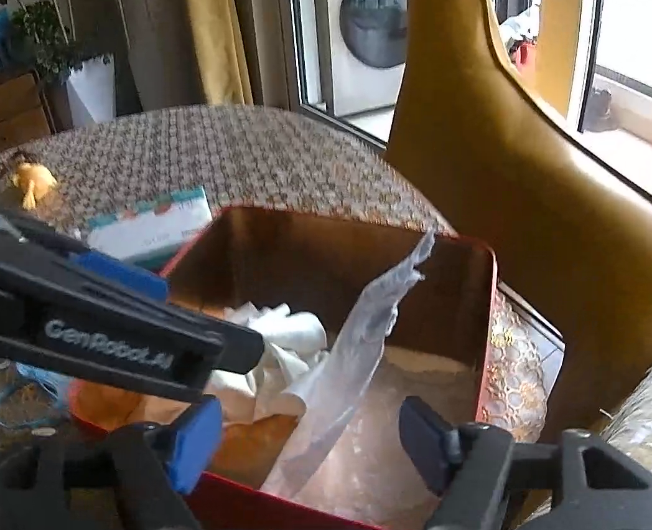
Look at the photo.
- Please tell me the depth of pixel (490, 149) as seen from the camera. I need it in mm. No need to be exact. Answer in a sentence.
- Pixel (490, 149) sits 639 millimeters from the camera.
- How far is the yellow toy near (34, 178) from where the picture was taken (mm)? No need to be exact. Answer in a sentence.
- The camera's distance to the yellow toy near (34, 178) comes out to 483 millimeters.
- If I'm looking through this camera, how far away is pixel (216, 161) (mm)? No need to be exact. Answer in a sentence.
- In this image, the depth of pixel (216, 161) is roughly 514 millimeters.
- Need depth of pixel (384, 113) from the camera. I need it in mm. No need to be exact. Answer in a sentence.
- Pixel (384, 113) appears at a camera distance of 1992 millimeters.
